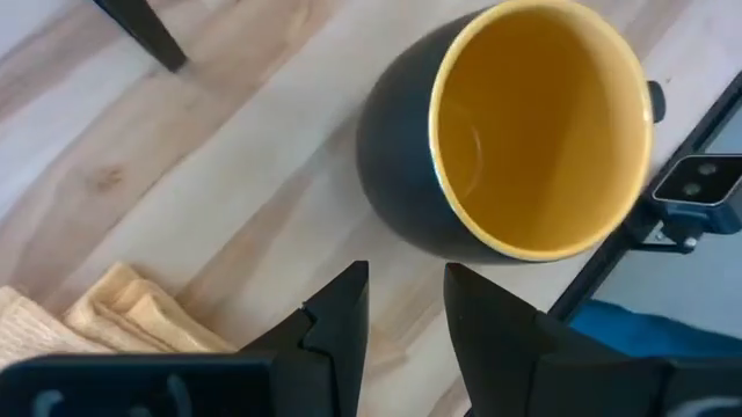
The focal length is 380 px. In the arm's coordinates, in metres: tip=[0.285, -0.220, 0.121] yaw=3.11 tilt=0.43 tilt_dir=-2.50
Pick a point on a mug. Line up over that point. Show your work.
Mug: at (528, 129)
Where the gripper would land: (325, 230)
Gap right in the picture ≈ 0.081 m
Gap up in the picture ≈ 0.053 m
Picture right, in the arm's axes = (cos(yaw), sin(yaw)) = (cos(3.11), sin(3.11)) = (-1.000, 0.032)
Picture up, in the arm's axes = (-sin(yaw), cos(yaw)) = (-0.032, -1.000)
Move = gap right * picture right + gap up * picture up = 0.081 * (-1.000, 0.032) + 0.053 * (-0.032, -1.000) = (-0.083, -0.050) m
Goal = tip + move = (0.285, -0.220) + (-0.083, -0.050) = (0.202, -0.270) m
Distance to move = sqrt((-0.083)^2 + (-0.050)^2) = 0.097 m
Already lined up (within 0.02 m)? 0.097 >= 0.02, so no
